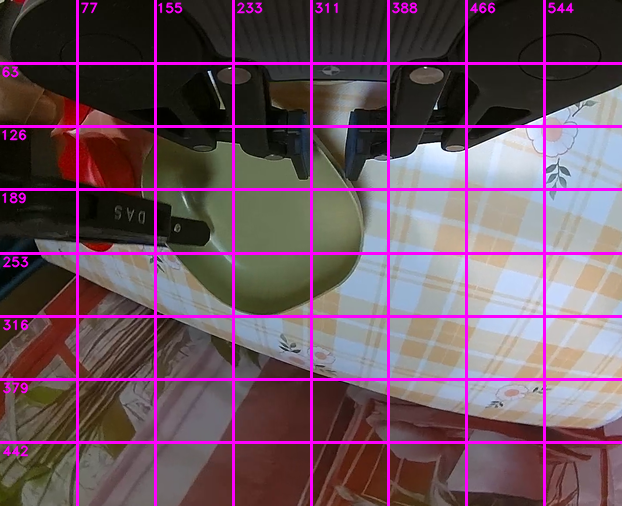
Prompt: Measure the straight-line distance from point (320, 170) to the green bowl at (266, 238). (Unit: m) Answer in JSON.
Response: {"result_m": 0.06}

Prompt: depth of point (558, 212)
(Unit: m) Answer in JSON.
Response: {"result_m": 0.14}

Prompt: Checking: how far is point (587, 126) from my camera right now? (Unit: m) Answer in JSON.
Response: {"result_m": 0.11}

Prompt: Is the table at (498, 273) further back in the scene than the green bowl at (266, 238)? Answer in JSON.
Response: {"result": false}

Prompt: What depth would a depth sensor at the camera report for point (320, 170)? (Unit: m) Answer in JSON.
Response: {"result_m": 0.17}

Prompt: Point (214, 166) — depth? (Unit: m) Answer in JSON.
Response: {"result_m": 0.19}

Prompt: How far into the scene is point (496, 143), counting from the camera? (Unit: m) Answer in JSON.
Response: {"result_m": 0.14}

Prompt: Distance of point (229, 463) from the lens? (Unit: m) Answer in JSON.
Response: {"result_m": 0.27}

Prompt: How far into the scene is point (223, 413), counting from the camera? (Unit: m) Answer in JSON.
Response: {"result_m": 0.32}

